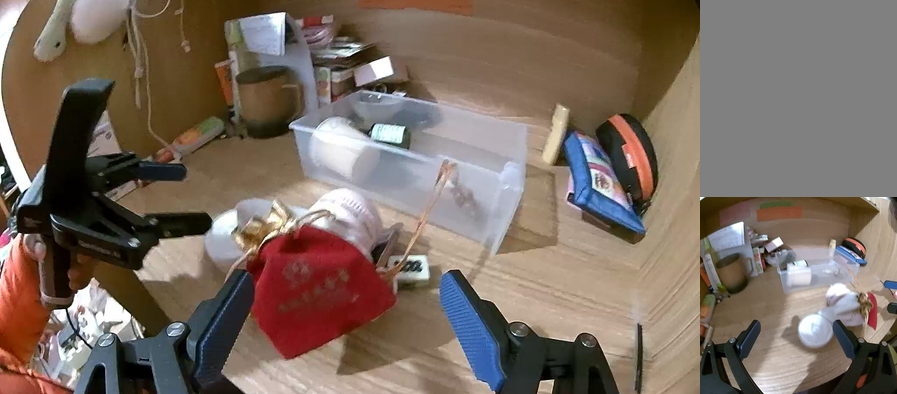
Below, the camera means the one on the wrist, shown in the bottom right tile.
### Need to know the nearer one: the point at (741, 276) or the point at (778, 359).
point at (778, 359)

### Need to know the nearer one: the white disc at (814, 331) or the point at (820, 223).
white disc at (814, 331)

### Need to know the nearer one: the point at (747, 284) or the point at (757, 361).
point at (757, 361)

### Need to know the nearer one: the point at (739, 258) or the point at (838, 223).
point at (739, 258)

### Could you work out the distance between the white disc at (814, 331) and the point at (741, 276)? In centimeters, please. Digits only.
26.0

